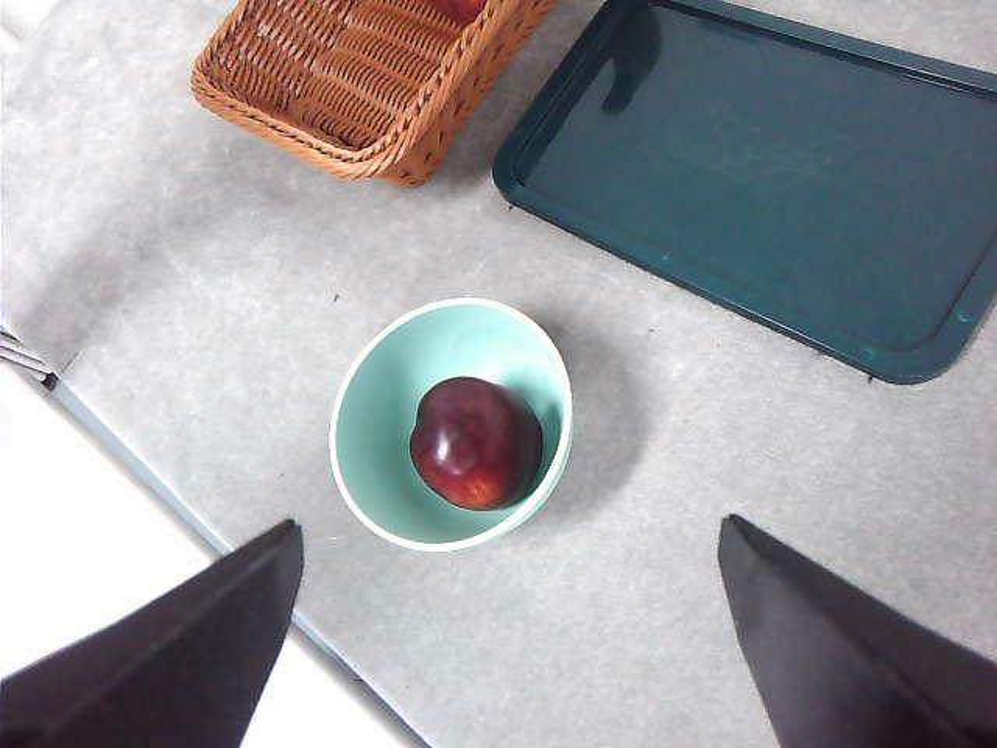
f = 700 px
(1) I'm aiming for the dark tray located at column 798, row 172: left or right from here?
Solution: right
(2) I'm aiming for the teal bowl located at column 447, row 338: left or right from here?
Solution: left
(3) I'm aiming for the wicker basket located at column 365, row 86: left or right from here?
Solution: left
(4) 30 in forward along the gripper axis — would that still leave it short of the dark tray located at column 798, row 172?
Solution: no
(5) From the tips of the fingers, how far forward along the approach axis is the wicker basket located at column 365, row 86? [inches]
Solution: 16.3 in
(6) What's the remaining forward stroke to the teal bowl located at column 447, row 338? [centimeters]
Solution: 24.0 cm
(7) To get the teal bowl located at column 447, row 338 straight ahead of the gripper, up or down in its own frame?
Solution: down
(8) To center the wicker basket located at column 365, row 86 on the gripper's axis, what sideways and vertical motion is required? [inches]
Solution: left 3.9 in, up 3.1 in
